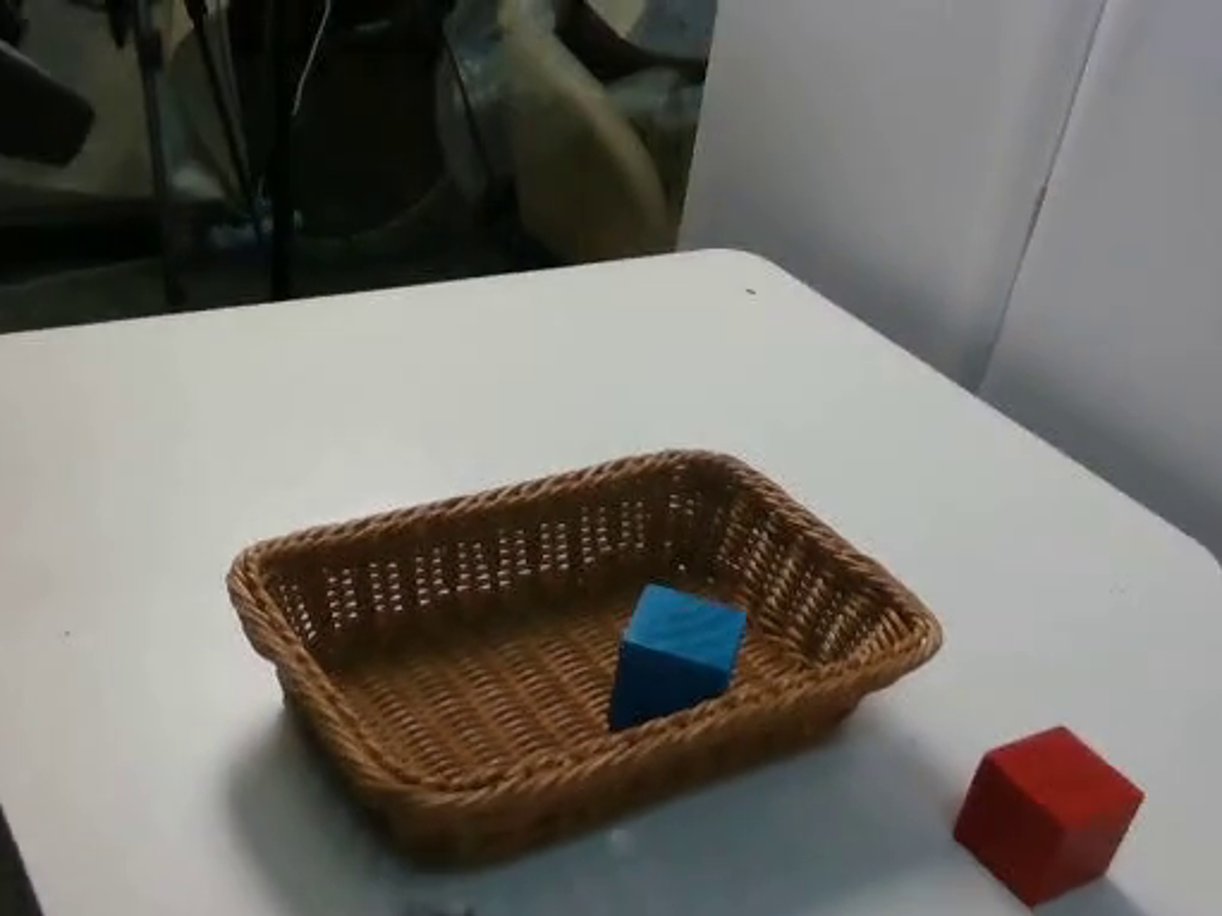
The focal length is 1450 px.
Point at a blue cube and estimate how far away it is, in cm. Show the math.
Position in the image: (677, 654)
Edge pixels: (619, 650), (729, 683)
Size in the image = sqrt((729 - 619)^2 + (683 - 650)^2) = 115 px
Actual size ≈ 5.0 cm
Distance from the camera = focal length * actual size / size in the image = 1450 * 5.0 / 115 = 63.0 cm
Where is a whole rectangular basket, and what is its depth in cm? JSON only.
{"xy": [582, 644], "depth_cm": 73.1}
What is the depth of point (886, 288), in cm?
117.6
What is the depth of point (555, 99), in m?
2.171
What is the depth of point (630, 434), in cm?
93.4
